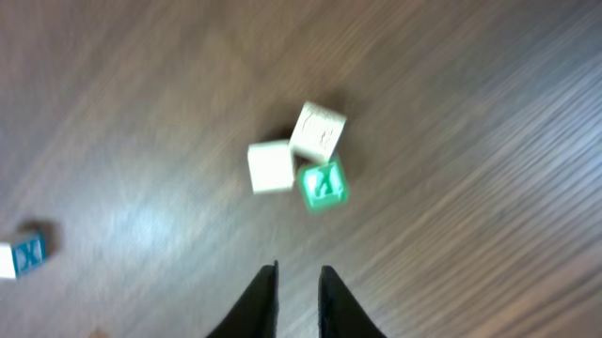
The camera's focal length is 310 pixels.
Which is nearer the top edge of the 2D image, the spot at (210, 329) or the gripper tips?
The gripper tips are nearer the top of the 2D image than the spot at (210, 329).
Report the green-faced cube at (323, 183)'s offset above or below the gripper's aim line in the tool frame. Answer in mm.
Go 28 mm down.
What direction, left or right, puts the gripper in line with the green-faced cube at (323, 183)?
That's right.
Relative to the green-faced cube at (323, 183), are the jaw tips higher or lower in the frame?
The jaw tips are lower in the frame.
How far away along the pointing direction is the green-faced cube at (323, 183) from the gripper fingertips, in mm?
Approx. 119 mm.
